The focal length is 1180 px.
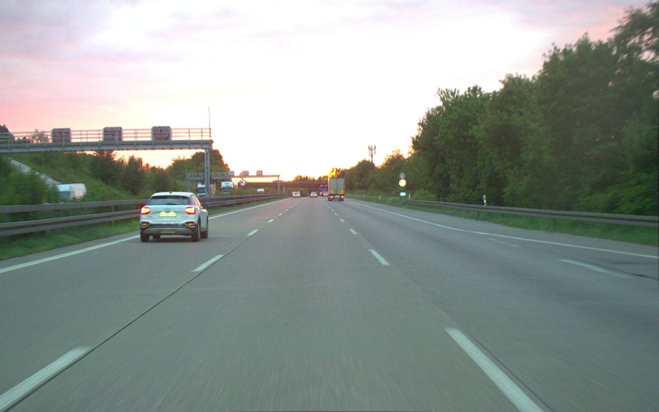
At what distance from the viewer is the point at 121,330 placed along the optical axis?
13132 mm

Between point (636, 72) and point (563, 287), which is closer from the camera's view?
point (563, 287)

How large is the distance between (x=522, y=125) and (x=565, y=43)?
18.8m

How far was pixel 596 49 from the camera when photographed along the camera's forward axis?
190ft

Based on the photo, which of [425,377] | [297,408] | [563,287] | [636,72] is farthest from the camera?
[636,72]

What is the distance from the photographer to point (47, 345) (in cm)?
1173

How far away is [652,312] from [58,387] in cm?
862

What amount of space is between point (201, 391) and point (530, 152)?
7217cm

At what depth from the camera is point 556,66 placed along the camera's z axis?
2334 inches

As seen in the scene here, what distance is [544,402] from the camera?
337 inches

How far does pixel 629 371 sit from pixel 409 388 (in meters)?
2.18

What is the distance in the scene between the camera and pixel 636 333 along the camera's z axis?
1276 cm

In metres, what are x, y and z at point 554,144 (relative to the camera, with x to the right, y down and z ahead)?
(13.41, -3.39, 69.39)

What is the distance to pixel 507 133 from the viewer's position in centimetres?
7799

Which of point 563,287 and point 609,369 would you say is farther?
point 563,287

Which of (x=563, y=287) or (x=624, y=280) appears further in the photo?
(x=624, y=280)

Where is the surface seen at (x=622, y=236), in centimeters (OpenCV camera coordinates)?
(922, 106, 3681)

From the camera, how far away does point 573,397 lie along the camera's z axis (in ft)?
29.2

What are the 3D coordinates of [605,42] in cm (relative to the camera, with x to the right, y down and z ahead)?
(1373, -782, 5810)

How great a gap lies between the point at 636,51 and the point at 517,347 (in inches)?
1590

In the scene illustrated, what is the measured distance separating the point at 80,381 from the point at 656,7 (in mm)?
43779

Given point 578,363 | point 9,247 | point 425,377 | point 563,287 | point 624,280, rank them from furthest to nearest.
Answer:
point 9,247
point 624,280
point 563,287
point 578,363
point 425,377

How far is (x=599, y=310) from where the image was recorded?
1543cm
